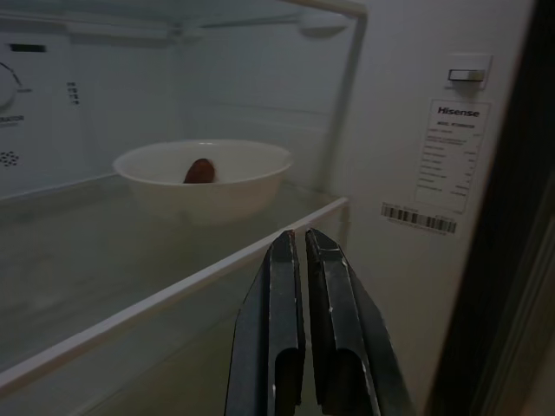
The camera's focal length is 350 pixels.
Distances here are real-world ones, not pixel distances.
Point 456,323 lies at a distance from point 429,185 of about 15.5 centimetres.
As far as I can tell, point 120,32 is 39.4 centimetres from the camera.
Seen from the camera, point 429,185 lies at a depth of 30.1 centimetres.
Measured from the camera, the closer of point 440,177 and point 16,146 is point 440,177.
